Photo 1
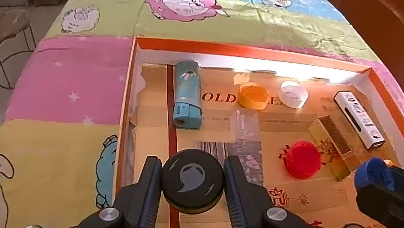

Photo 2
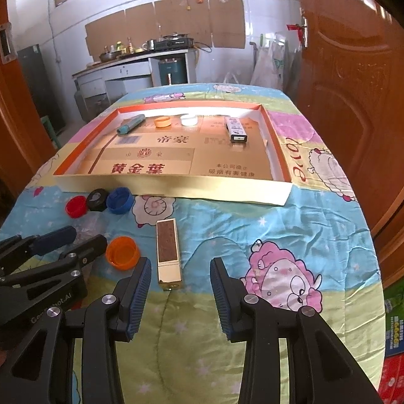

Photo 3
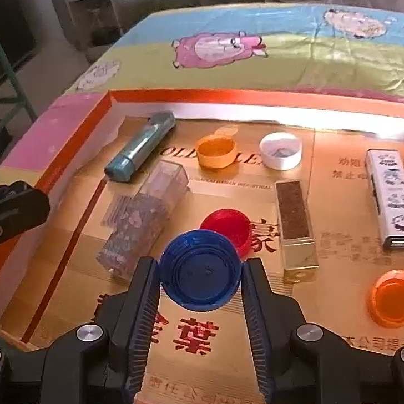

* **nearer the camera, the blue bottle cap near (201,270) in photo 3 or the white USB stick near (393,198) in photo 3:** the blue bottle cap
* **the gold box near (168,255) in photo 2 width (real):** 18 millimeters
